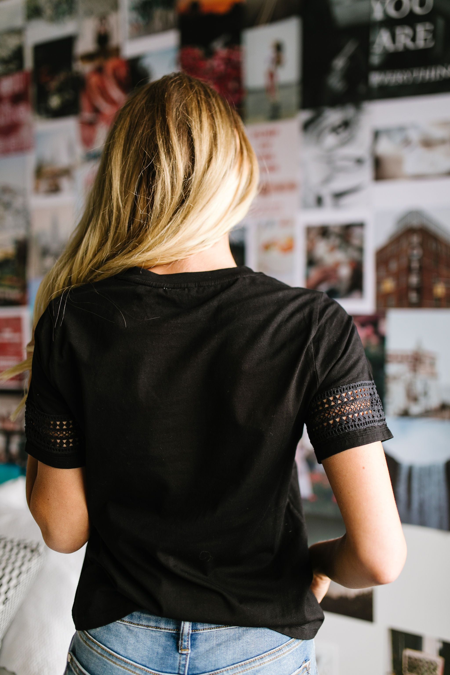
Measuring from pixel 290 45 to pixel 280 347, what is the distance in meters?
1.28

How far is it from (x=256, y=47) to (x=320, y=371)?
52.8 inches

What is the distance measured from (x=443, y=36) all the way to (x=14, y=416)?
1.46 m

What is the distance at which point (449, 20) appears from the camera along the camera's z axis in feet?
4.24

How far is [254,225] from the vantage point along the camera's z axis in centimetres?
158

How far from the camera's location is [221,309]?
0.62 metres

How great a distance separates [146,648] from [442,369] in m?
1.07

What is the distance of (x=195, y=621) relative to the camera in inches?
25.7

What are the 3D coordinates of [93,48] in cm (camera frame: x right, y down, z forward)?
(-50, -110, 178)

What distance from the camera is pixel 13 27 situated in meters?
1.93

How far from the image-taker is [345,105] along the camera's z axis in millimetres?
1429

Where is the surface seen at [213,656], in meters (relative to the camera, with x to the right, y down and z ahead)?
(-0.02, 0.44, 0.64)

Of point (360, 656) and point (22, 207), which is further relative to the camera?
point (22, 207)

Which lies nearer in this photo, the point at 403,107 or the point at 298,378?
the point at 298,378

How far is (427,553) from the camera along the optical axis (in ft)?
4.51

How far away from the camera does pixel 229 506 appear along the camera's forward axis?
0.65 meters

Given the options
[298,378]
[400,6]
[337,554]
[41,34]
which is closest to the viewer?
[298,378]

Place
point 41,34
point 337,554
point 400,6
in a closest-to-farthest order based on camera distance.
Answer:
1. point 337,554
2. point 400,6
3. point 41,34

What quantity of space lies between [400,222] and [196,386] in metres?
1.03

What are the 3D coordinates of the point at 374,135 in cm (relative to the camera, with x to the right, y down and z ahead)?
(45, -61, 141)

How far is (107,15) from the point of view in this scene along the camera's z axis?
5.72 ft

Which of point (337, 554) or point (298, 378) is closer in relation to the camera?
point (298, 378)

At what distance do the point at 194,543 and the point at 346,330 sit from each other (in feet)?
1.20
